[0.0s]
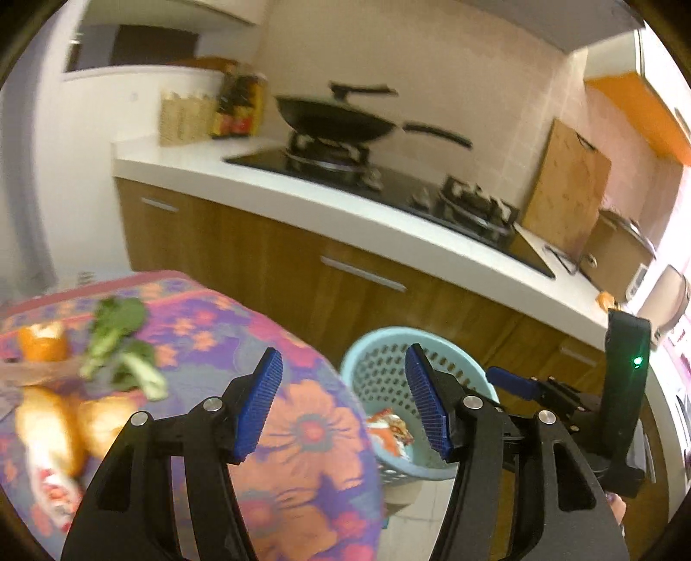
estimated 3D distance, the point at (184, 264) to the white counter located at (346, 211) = 43.3 centimetres
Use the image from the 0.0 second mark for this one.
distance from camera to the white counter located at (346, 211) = 37.8 centimetres
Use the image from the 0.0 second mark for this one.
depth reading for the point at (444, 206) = 55.6 centimetres
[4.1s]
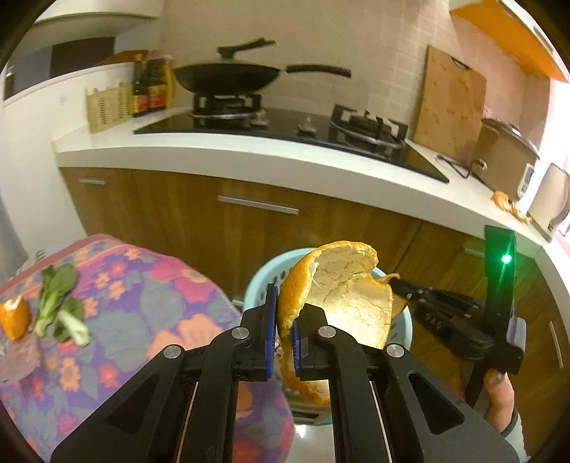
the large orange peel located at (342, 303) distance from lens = 13.1 centimetres
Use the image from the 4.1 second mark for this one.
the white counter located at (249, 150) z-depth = 31.6 centimetres
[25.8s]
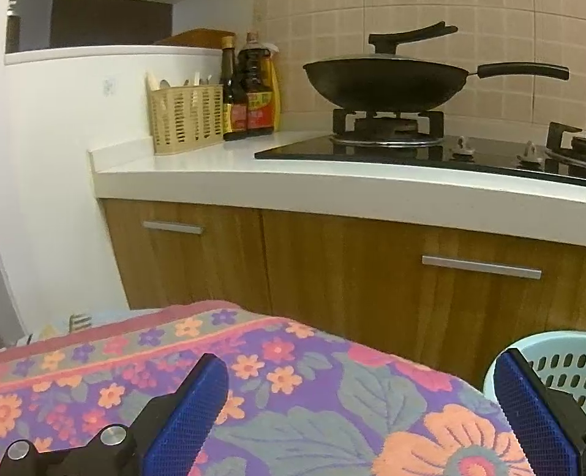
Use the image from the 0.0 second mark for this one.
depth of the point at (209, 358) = 24.7 centimetres
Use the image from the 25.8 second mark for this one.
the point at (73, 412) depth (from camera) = 24.6 centimetres
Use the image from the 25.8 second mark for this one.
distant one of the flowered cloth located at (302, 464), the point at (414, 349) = the point at (414, 349)
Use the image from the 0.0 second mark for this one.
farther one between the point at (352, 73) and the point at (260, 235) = the point at (352, 73)
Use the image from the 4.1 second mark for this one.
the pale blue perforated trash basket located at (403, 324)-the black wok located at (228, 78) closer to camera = the pale blue perforated trash basket
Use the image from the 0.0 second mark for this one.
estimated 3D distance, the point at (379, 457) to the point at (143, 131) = 90.2 centimetres
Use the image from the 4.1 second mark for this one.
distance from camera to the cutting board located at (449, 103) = 55.8 centimetres
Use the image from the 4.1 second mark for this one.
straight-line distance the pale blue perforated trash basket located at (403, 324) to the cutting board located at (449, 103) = 84.3 centimetres
